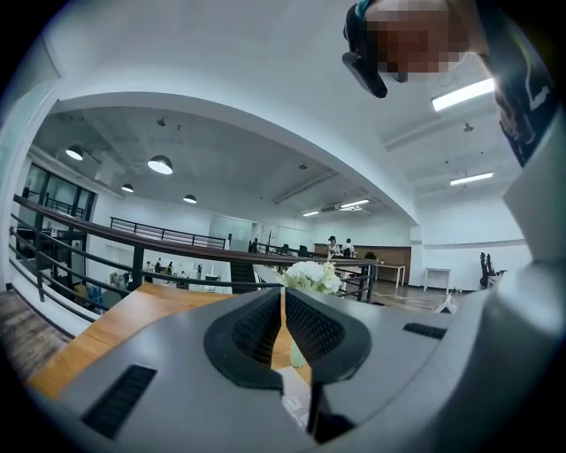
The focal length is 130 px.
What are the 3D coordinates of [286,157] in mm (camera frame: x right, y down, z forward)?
(81, -2032, 3719)

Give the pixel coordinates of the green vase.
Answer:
(296, 356)

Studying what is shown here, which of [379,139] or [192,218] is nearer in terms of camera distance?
[379,139]

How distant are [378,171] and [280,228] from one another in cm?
552.5

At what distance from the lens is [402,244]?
412.5 centimetres

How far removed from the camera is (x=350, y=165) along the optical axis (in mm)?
1579

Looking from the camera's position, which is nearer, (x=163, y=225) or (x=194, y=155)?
(x=194, y=155)

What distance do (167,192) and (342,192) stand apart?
8034 mm

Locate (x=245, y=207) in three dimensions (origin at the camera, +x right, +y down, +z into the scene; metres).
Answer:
(-2.004, -0.936, 6.859)

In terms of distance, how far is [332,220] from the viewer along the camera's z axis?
22.599 feet

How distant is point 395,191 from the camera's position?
2.366m

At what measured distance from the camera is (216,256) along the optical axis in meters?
0.855

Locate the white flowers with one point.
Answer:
(312, 276)

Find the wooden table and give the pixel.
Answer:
(116,323)

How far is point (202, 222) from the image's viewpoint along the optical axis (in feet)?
20.415

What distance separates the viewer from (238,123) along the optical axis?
3.578ft

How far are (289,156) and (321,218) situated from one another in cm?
457.2

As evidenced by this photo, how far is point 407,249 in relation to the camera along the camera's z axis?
3.929 meters

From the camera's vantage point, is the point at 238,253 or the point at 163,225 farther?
the point at 163,225

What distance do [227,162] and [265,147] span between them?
163.4cm
